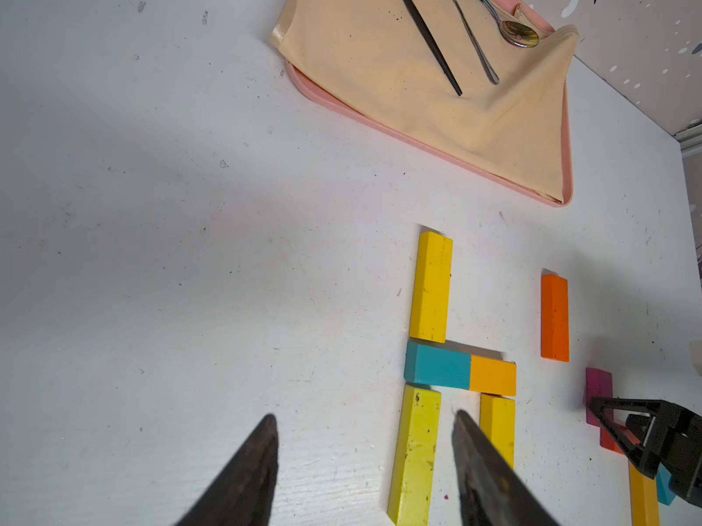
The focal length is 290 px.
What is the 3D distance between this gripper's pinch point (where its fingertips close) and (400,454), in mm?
165

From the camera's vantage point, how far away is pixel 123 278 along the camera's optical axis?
182 millimetres

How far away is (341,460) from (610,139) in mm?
605

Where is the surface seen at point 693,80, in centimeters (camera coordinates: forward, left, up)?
(52.9, -65.5, 32.7)

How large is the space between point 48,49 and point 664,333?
760 millimetres

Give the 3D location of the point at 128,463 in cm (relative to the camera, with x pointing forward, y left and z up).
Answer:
(17.1, 12.4, -10.4)

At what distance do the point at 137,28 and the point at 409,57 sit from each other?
231 millimetres

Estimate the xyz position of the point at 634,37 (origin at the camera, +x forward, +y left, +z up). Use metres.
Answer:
(0.472, -0.480, 0.359)

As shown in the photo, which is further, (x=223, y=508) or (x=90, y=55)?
(x=90, y=55)

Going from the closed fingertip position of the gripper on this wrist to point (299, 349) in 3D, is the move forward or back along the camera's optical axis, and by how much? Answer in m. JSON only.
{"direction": "forward", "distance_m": 0.121}

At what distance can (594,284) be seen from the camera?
38.7 centimetres

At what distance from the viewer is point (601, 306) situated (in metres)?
0.386

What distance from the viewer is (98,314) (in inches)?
6.90

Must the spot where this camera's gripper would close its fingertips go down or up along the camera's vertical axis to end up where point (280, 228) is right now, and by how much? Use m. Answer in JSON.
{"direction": "up", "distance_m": 0.073}

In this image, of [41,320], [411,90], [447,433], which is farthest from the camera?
[411,90]

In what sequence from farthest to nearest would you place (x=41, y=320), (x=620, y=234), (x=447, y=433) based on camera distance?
(x=620, y=234) → (x=447, y=433) → (x=41, y=320)

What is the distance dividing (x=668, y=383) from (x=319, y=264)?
1.866 feet

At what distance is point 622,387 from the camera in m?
0.378

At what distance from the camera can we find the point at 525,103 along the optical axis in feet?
1.180

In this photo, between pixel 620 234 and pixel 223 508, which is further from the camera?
pixel 620 234

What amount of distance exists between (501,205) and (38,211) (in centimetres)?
38.5

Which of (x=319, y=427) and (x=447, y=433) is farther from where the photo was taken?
(x=447, y=433)

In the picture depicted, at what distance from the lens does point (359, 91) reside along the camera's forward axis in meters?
0.261

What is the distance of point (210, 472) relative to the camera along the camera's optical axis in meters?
0.186

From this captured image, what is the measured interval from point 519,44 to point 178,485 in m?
0.541

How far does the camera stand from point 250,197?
0.718 ft

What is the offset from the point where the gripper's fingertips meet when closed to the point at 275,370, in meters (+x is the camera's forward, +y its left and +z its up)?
(0.113, 0.056, -0.021)
